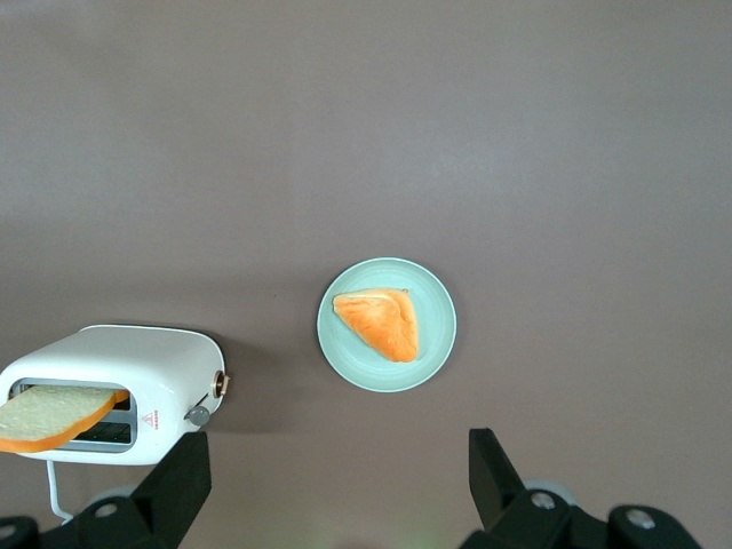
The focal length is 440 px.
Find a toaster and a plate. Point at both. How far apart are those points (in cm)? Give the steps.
Toaster: pixel (172, 372), depth ~ 52.7 cm
Plate: pixel (359, 365), depth ~ 65.5 cm
Gap across the image ~ 22.3 cm
Depth gap = 65.5 - 52.7 = 12.8 cm
Total distance = sqrt(gap across the image**2 + depth gap**2) = sqrt(22.3**2 + 12.8**2) = 25.7 cm
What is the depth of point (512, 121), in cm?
61.6
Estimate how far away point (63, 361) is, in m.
0.513
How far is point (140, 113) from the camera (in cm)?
61.7
